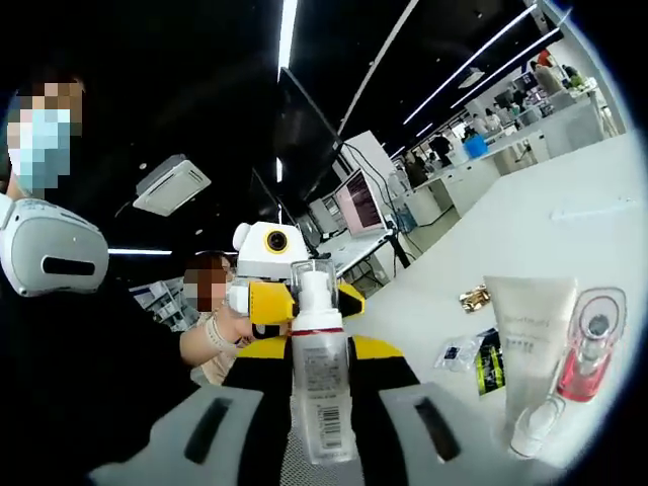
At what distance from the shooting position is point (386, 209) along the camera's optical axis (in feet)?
13.91

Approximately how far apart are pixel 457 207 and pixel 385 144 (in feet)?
11.27

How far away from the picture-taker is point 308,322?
104 millimetres

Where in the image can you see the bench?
[597,183]

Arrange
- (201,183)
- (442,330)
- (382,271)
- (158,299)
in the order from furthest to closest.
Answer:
1. (158,299)
2. (201,183)
3. (382,271)
4. (442,330)

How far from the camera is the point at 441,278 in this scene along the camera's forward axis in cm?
46.2

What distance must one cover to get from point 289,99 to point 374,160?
162.84 inches

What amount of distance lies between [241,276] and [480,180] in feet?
9.29

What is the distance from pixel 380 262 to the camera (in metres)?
2.08

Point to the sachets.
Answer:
(489, 368)

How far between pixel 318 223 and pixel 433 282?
5.03 metres

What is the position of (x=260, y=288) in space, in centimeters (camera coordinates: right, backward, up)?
(-3.5, -11.6, -2.6)

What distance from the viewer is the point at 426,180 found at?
3.14 metres

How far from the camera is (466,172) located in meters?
2.16

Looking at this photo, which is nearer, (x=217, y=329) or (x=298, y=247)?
(x=298, y=247)

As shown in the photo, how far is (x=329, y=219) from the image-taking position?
548.3 centimetres

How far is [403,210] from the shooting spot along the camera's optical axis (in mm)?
3855

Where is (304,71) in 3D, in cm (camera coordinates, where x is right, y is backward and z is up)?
(-21.4, -201.5, 212.7)

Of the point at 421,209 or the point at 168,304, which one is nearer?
the point at 421,209
